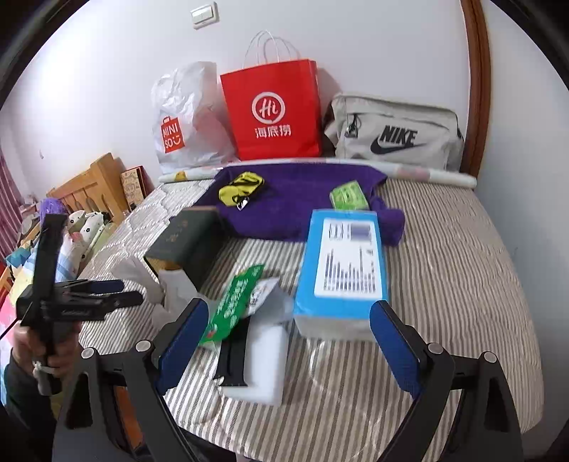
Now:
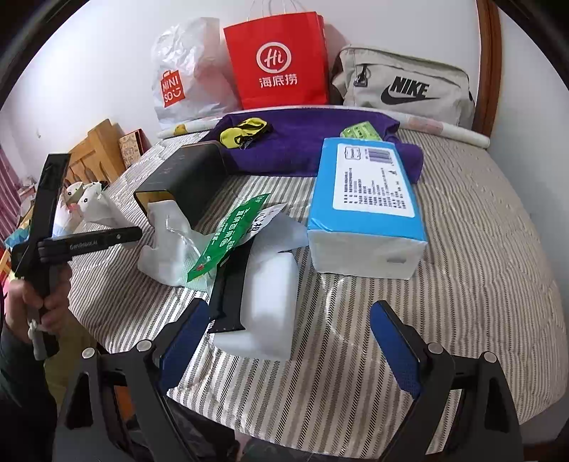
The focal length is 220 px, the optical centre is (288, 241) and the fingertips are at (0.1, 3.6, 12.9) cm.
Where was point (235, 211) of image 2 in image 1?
[235, 280]
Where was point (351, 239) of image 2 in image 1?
[328, 321]
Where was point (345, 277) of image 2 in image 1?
[326, 340]
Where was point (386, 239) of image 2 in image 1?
[356, 320]
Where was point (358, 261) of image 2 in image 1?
[335, 332]
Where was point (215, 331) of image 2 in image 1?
[224, 385]
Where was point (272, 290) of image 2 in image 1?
[267, 358]
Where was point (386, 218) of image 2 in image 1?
[358, 303]
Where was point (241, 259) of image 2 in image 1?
[242, 329]
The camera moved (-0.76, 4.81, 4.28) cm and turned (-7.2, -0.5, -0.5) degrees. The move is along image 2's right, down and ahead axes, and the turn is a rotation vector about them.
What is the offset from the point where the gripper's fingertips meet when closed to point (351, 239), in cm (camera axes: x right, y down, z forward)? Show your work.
Same point in image 1: (328, 321)
Lens distortion: too large to triangulate
Depth ≈ 14.7 cm
Right of the camera = (x - centre x) × depth / focal length = (351 - 288) × 14.7 / 220 = 4.2 cm
Down from the camera = (y - centre y) × depth / focal length = (239 - 241) × 14.7 / 220 = -0.1 cm
From the fingertips = (right, down, depth) - fingertips = (4.2, -0.1, 14.7) - (0.1, 3.6, 12.9) = (4.1, -3.7, 1.8) cm
Is that point where the fingertips would close? no
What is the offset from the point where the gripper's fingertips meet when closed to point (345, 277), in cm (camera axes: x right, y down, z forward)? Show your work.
Same point in image 1: (326, 340)
Lens distortion: too large to triangulate
Depth ≈ 18.7 cm
Right of the camera ≈ 5.0 cm
Down from the camera ≈ 3.1 cm
From the fingertips = (right, down, depth) - fingertips = (5.0, 3.1, 18.7) - (0.1, 3.6, 12.9) = (4.9, -0.5, 5.8) cm
Is that point where the fingertips would close? no
